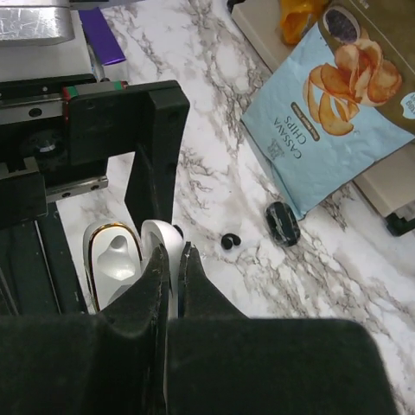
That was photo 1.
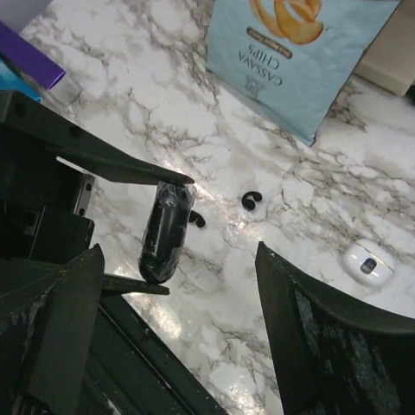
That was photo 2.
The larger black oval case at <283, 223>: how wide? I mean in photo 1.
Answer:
Around 4 centimetres across.
